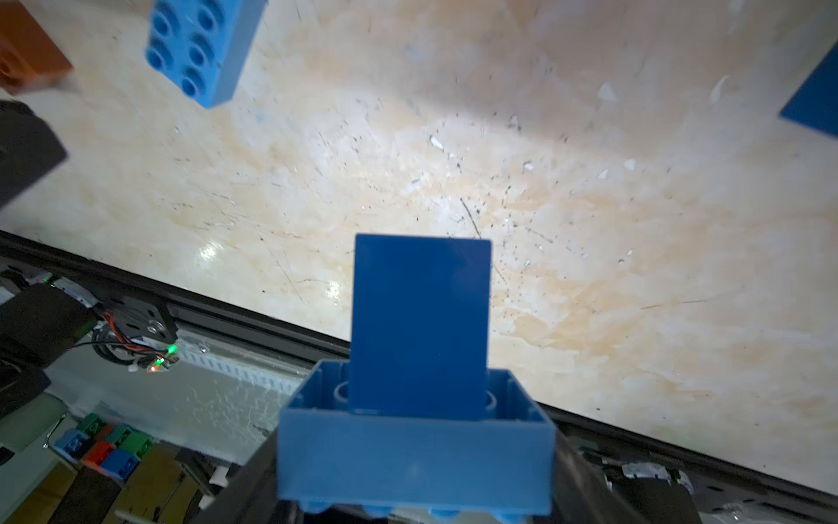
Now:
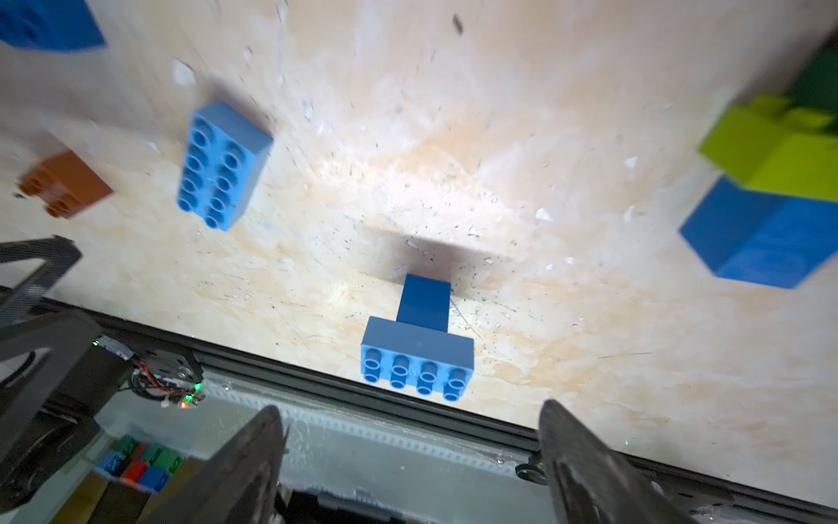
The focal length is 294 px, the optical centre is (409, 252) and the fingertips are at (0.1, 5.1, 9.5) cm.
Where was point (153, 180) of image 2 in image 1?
[122, 48]
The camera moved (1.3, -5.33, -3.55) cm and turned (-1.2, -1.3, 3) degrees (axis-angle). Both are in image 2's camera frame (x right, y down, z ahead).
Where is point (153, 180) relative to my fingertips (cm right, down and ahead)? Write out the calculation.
Match in image 1: (122, 48)
Lens distortion: small
Without the rotation = (122, 48) rotated by (1.2, 1.3, -3) degrees = (121, 59)
Parallax in y = 59 − 180 = -121 px
Pixels from centre = 59 − 252 = -193 px
Depth = (focal length × move down − pixels from centre × move ahead) / parallax = (294 × (-5.33) − (-193) × (-3.55)) / (-121) = (-1567.02 − 685.15) / (-121) = -2252.17 / (-121) = 18.6 cm
Right of the camera ≈ -16.2 cm
Down from the camera ≈ -4.3 cm
Offset = (right, down, depth) − fingertips = (-16.2, -4.3, 18.6) − (0.1, 5.1, 9.5) = (-16.3, -9.4, 9.1) cm
Between the fingers? no
